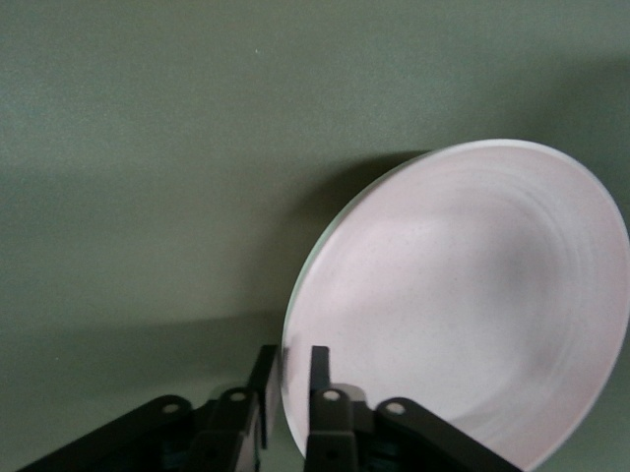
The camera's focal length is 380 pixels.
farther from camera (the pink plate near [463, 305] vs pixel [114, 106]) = the pink plate near [463, 305]
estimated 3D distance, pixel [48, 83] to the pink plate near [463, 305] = 0.22m
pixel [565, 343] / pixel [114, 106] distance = 0.25m
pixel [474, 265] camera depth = 0.20m
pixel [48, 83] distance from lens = 0.15m
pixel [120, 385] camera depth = 0.19m
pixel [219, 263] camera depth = 0.18m
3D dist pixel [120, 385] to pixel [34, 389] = 0.04m
